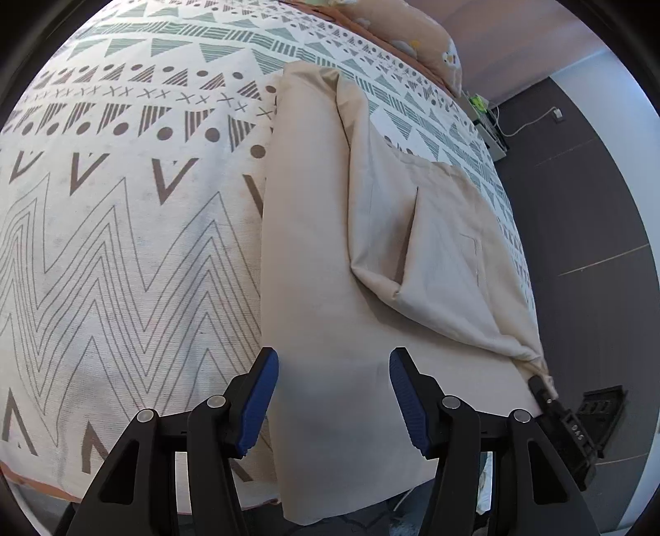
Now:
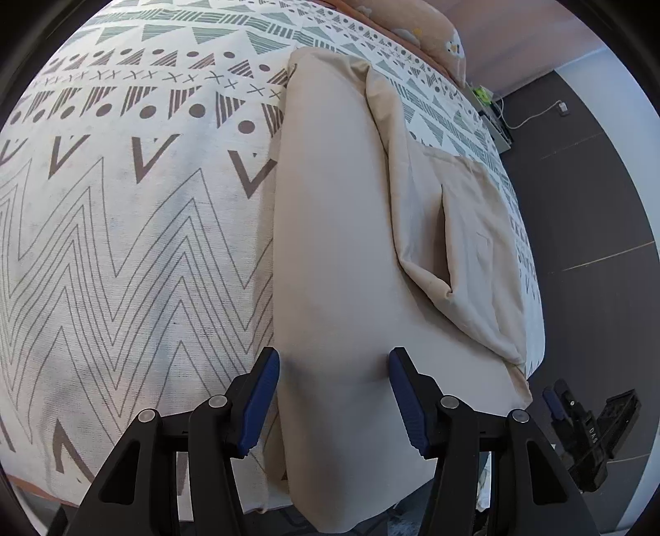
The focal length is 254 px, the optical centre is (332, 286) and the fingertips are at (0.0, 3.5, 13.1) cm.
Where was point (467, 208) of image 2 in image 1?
[446, 211]
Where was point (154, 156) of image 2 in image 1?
[175, 178]
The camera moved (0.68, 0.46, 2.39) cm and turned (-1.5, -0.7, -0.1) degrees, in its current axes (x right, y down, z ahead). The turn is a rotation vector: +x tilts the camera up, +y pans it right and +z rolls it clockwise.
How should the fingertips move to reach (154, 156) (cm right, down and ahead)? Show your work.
Match in image 1: (175, 178)
Lens distortion: too large to triangulate
Estimated depth ≈ 12.0 cm
Right of the camera ≈ -11.7 cm
Down from the camera ≈ -8.6 cm
Offset = (right, down, depth) - fingertips = (-11.7, -8.6, 12.0) - (0.0, 3.5, 13.1) = (-11.7, -12.1, -1.1) cm
Would the fingertips close on that exact spot? no
